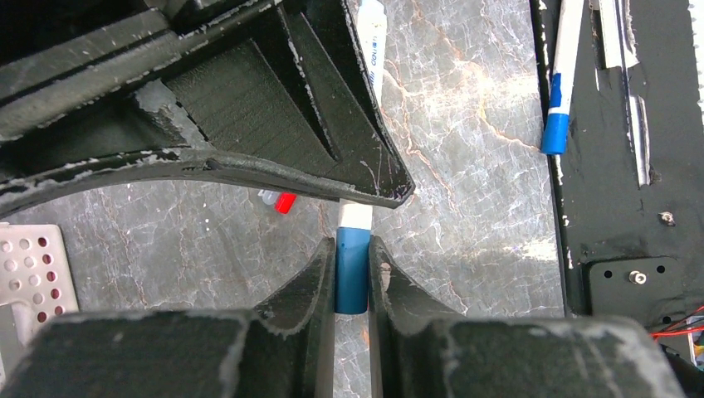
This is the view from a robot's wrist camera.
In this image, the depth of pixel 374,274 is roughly 10.2 centimeters.
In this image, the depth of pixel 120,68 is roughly 6.6 centimeters.
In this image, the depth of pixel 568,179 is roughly 29.0 centimeters.
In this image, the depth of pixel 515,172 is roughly 29.4 centimeters.
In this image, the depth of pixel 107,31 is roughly 6.5 centimeters.
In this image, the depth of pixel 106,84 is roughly 6.4 centimeters.
